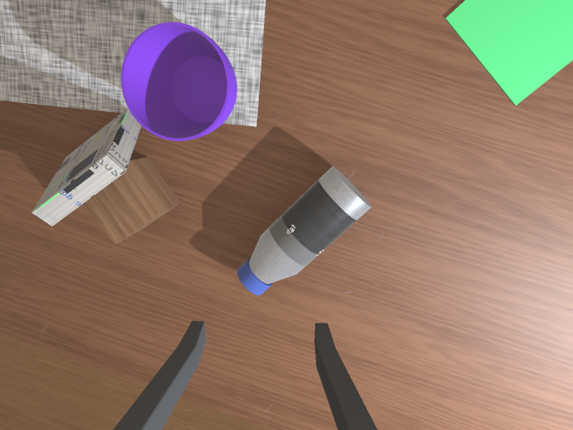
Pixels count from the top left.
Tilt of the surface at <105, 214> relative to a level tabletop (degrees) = 0
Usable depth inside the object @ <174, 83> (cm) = 6
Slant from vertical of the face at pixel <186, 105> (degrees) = 90
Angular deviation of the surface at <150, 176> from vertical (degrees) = 0
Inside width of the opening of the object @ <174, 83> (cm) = 7
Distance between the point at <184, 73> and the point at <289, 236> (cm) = 16
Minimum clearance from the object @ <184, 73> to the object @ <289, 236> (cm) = 8
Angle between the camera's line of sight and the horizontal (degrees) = 75
